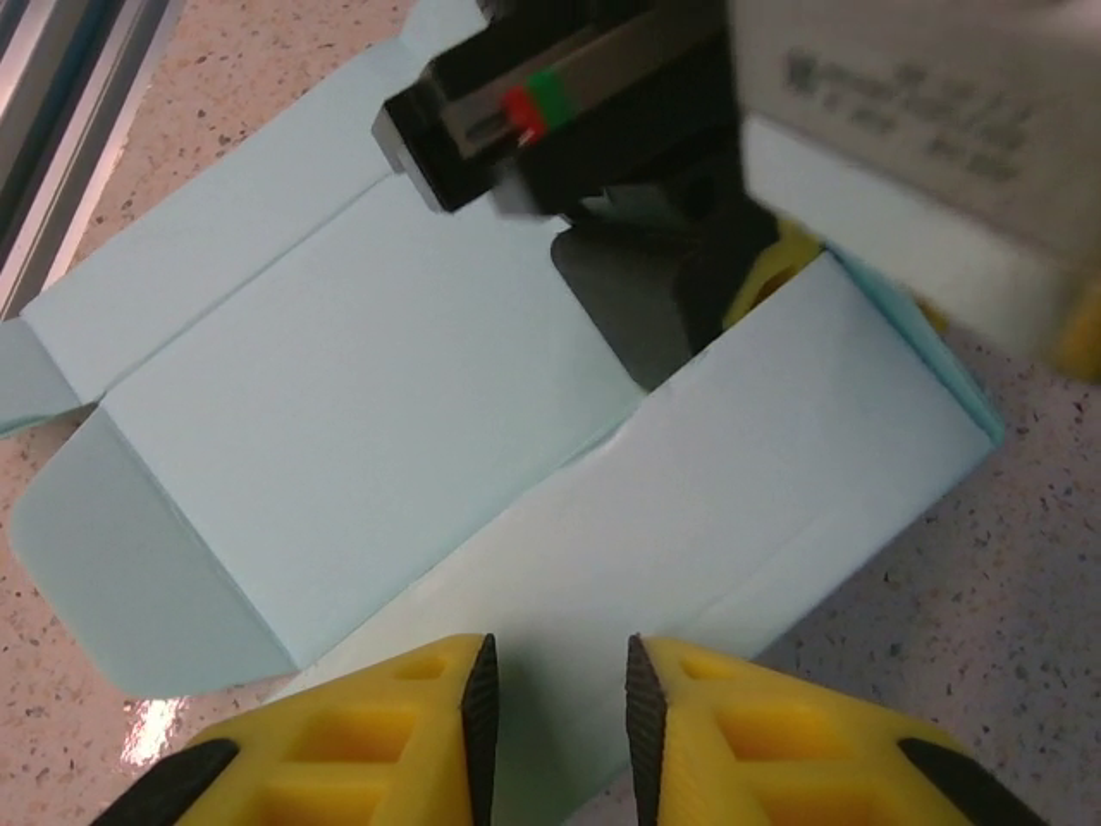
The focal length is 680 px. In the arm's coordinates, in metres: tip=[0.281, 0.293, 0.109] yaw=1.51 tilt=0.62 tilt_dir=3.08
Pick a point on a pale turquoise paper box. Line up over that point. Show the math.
Pale turquoise paper box: at (344, 396)
Going straight down, the gripper lands at: (563, 668)
Gap right in the image ≈ -0.066 m
Gap up in the image ≈ 0.059 m
Image right, in the arm's axes = (cos(yaw), sin(yaw)) = (cos(1.51), sin(1.51)) = (0.061, 0.998)
Image up, in the arm's axes = (-sin(yaw), cos(yaw)) = (-0.998, 0.061)
Move = gap right × image right + gap up × image up = -0.066 × (0.061, 0.998) + 0.059 × (-0.998, 0.061) = (-0.063, -0.062) m
Target = tip + move = (0.281, 0.293) + (-0.063, -0.062) = (0.218, 0.231) m
Length of the move = √((-0.063)² + (-0.062)²) = 0.088 m
Lined up before moving (within 0.02 m)? 0.088 ≥ 0.02, so no
